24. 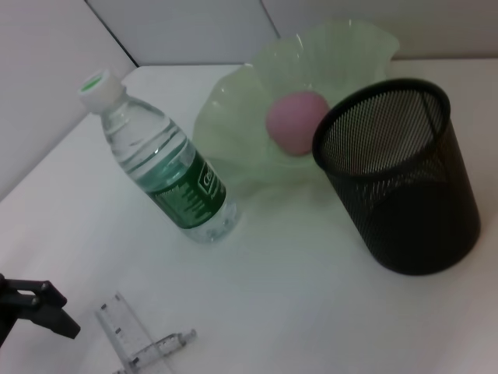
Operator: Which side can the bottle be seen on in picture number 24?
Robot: left
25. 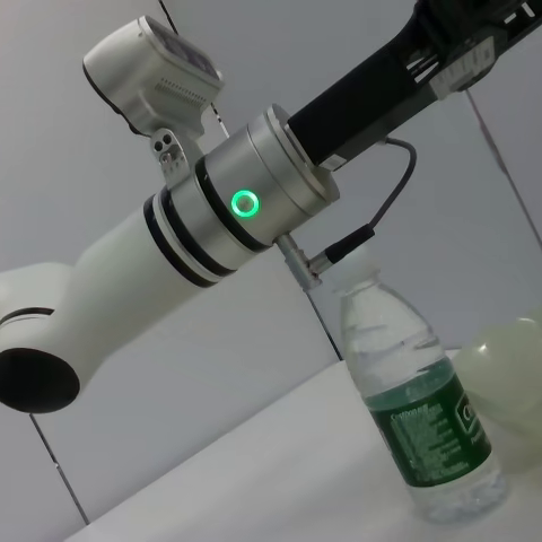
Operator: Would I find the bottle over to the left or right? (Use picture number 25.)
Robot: right
